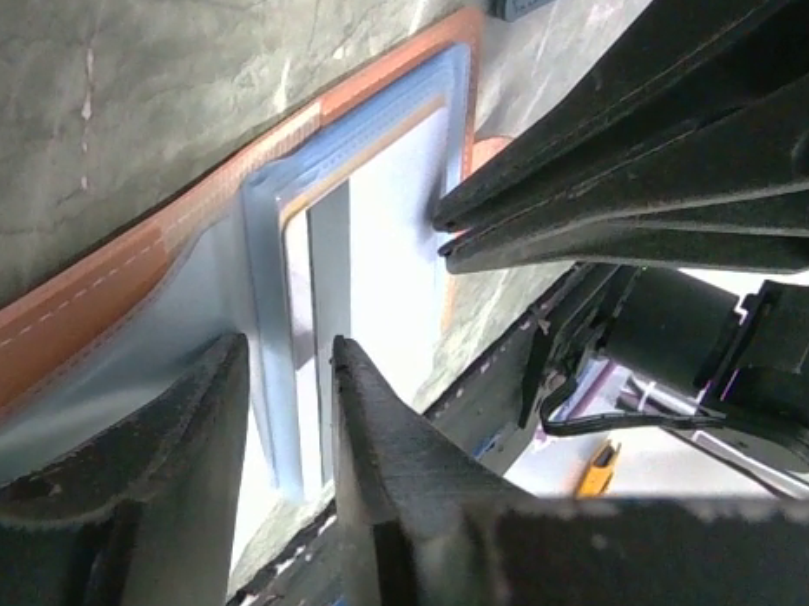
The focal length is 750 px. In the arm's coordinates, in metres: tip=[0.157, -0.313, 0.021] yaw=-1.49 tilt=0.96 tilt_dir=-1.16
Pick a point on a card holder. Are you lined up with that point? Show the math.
Card holder: at (105, 296)
Where the gripper would land if lowered straight down: (257, 334)
Error right in the picture ≈ -0.031 m
Error up in the picture ≈ 0.028 m
Picture right, in the arm's axes = (cos(yaw), sin(yaw)) = (cos(-1.49), sin(-1.49)) = (0.081, -0.997)
Picture up, in the arm's axes = (-sin(yaw), cos(yaw)) = (0.997, 0.081)
Move = error right * picture right + error up * picture up = -0.031 * (0.081, -0.997) + 0.028 * (0.997, 0.081) = (0.025, 0.033) m
Target = tip + move = (0.157, -0.313) + (0.025, 0.033) = (0.182, -0.280) m
Distance to move = sqrt(0.025^2 + 0.033^2) = 0.041 m
Lined up (within 0.02 m)? 0.041 >= 0.02, so no
